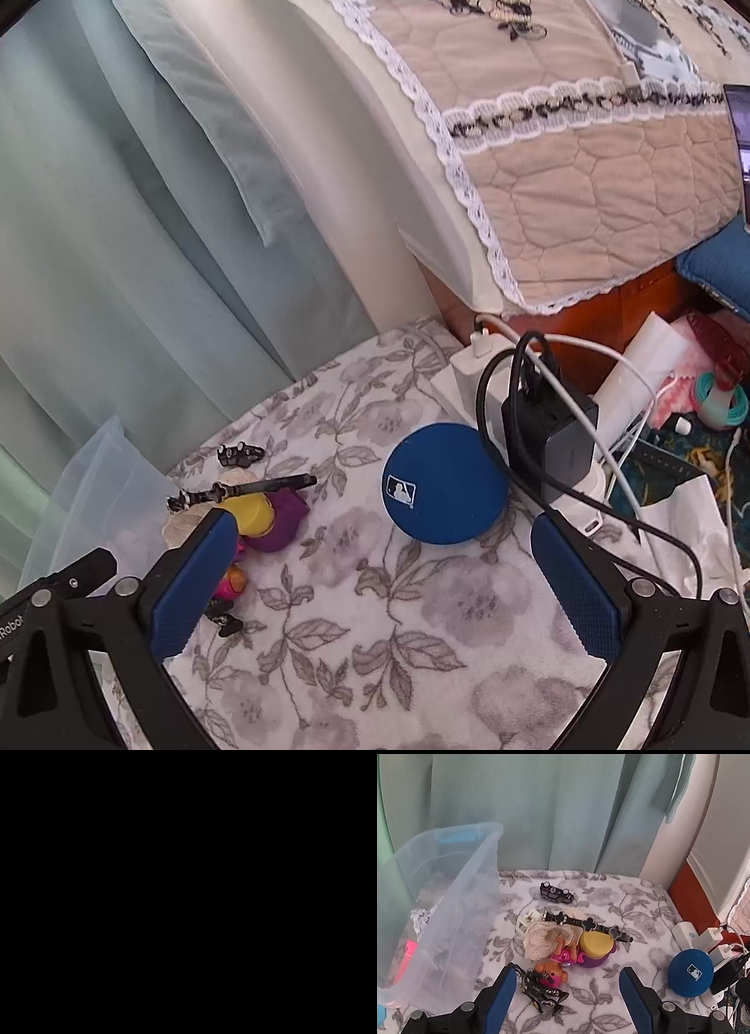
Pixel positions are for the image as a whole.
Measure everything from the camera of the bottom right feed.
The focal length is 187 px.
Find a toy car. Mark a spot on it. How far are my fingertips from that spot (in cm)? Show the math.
Where the fingertips would meet: pixel (566, 969), depth ≈ 13.1 cm
Toy car: pixel (557, 894), depth ≈ 35.4 cm
Forward = object depth - fingertip depth = 35.4 - 13.1 = 22.3 cm
Right of the fingertips ≈ -1.8 cm
Down from the fingertips ≈ -8.6 cm
Total distance = √(forward² + right² + down²) = √(22.3² + (-1.8)² + (-8.6)²) = 24.0 cm
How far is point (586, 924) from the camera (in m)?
0.207
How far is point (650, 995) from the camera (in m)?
0.082
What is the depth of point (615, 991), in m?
0.262
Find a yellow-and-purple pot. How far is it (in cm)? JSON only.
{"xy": [596, 951], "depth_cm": 24.0}
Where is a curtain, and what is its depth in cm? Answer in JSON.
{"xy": [537, 789], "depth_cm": 27.1}
